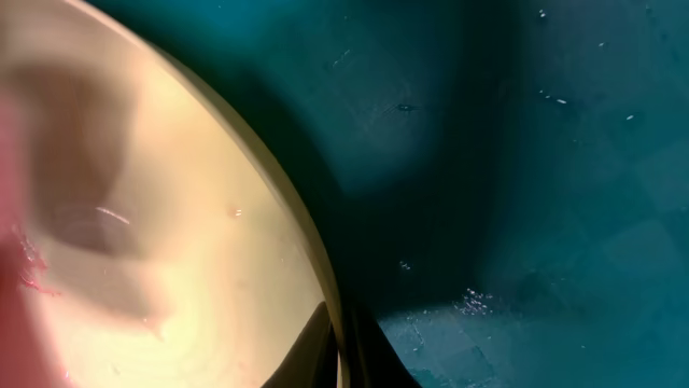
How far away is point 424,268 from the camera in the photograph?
9.1cm

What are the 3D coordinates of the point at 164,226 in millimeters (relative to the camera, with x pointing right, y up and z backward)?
(-54, -10, -105)

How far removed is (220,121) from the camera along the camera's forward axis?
9.0 cm

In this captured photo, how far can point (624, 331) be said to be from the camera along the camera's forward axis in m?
0.082

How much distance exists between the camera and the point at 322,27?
0.077 m

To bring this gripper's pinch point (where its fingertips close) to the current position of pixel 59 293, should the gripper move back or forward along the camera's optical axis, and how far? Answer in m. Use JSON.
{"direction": "forward", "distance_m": 0.031}

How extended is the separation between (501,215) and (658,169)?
3.0cm

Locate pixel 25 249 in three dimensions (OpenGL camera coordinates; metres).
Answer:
(-0.114, -0.021, -0.125)

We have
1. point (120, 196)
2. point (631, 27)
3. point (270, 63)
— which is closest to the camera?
point (631, 27)

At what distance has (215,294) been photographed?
0.106m

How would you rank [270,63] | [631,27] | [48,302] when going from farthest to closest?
[48,302]
[270,63]
[631,27]

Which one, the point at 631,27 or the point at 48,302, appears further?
the point at 48,302

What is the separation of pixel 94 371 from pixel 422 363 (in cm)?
12.1

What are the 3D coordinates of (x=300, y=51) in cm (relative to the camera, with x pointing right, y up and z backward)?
(-0.9, 3.2, -8.0)

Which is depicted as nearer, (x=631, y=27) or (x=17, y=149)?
(x=631, y=27)

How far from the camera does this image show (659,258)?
74 mm

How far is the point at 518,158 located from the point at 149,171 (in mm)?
98

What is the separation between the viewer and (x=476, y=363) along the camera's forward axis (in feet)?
0.316

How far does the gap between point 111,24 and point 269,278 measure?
3.13 inches

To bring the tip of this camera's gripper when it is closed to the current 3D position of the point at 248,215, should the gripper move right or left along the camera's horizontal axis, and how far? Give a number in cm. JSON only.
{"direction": "left", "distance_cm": 2.5}

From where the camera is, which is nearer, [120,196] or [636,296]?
[636,296]

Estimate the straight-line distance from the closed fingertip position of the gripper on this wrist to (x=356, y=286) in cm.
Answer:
1.0

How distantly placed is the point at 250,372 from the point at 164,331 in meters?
0.033

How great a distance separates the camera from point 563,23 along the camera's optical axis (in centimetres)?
6.5

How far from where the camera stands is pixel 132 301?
0.117 meters

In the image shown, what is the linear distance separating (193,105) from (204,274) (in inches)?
1.96

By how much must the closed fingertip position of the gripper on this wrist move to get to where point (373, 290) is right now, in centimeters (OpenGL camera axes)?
(0.9, 0.8, -0.2)
